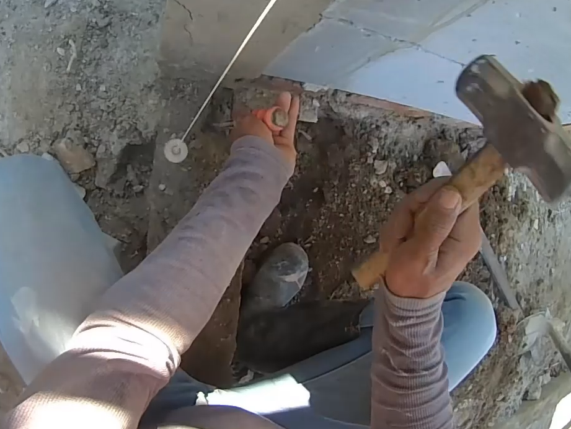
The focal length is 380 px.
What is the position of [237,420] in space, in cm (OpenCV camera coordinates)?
(-5.0, 24.5, 40.3)

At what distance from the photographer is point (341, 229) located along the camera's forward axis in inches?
29.37

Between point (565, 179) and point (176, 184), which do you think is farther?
point (176, 184)

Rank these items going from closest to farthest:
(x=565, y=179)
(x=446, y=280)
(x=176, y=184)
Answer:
(x=565, y=179)
(x=446, y=280)
(x=176, y=184)

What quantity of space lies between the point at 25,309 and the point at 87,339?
6.7 centimetres

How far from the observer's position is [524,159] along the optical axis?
0.209 metres

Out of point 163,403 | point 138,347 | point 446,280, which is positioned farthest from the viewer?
point 163,403

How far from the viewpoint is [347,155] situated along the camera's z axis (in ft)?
2.397

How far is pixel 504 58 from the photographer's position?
37.4cm

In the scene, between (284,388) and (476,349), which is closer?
(476,349)

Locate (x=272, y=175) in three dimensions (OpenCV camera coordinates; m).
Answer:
(-0.015, -0.046, 0.446)

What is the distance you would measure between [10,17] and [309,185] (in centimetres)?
71.2

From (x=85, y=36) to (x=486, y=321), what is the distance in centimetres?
80.5

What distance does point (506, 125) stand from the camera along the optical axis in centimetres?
21.3

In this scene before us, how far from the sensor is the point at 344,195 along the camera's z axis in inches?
29.00

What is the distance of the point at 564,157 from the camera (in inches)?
7.49

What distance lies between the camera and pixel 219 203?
0.415 meters

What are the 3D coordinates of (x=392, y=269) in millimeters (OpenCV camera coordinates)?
(92, 48, 317)

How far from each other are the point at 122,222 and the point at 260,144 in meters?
0.352

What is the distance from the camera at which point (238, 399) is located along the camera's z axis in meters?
0.496

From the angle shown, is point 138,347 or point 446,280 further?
point 138,347

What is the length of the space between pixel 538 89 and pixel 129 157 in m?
0.651

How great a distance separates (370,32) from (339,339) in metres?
0.418
